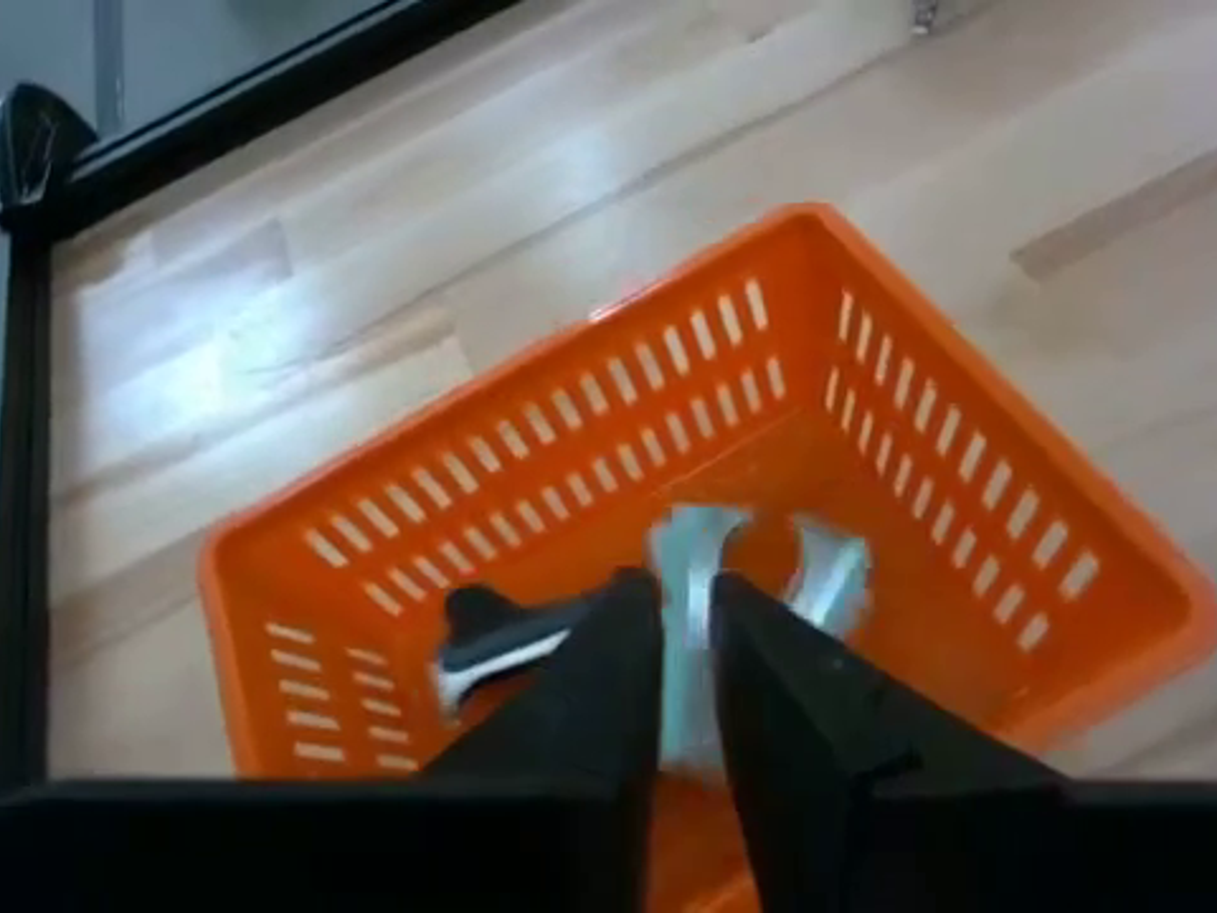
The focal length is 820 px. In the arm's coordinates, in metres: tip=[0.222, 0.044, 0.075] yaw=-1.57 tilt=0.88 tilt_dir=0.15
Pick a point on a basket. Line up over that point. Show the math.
Basket: pixel (804, 409)
Spot straight below the gripper: (732, 761)
Gap right in the picture: about 0.029 m
Gap up in the picture: about 0.090 m
Picture right, in the arm's axes = (cos(yaw), sin(yaw)) = (cos(-1.57), sin(-1.57)) = (0.001, -1.000)
Picture up, in the arm's axes = (-sin(yaw), cos(yaw)) = (1.000, 0.001)
Move = gap right * picture right + gap up * picture up = 0.029 * (0.001, -1.000) + 0.090 * (1.000, 0.001) = (0.090, -0.029) m
Goal = tip + move = (0.222, 0.044) + (0.090, -0.029) = (0.312, 0.015) m
Distance to move = sqrt(0.090^2 + (-0.029)^2) = 0.095 m
Lined up to begin with (within 0.02 m)? 0.095 >= 0.02, so no
